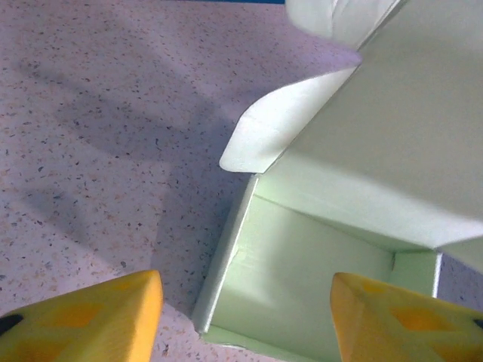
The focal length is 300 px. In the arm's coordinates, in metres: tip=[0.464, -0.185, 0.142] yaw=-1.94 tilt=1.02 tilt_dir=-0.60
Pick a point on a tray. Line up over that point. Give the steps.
Tray: pixel (301, 279)
Where the gripper would land: (180, 316)
Offset right in the image ≈ 0.089 m
Offset up in the image ≈ 0.028 m
Image right, in the arm's axes = (cos(yaw), sin(yaw)) = (cos(-1.94), sin(-1.94)) = (-0.361, -0.933)
Image up, in the arm's axes = (-sin(yaw), cos(yaw)) = (0.933, -0.361)
Move = offset right · image right + offset up · image up = 0.089 · (-0.361, -0.933) + 0.028 · (0.933, -0.361) = (-0.006, -0.093) m
Goal = tip + move = (0.464, -0.185) + (-0.006, -0.093) = (0.458, -0.278) m
Distance to move = √((-0.006)² + (-0.093)²) = 0.093 m
Already lined up (within 0.02 m)? 0.093 ≥ 0.02, so no
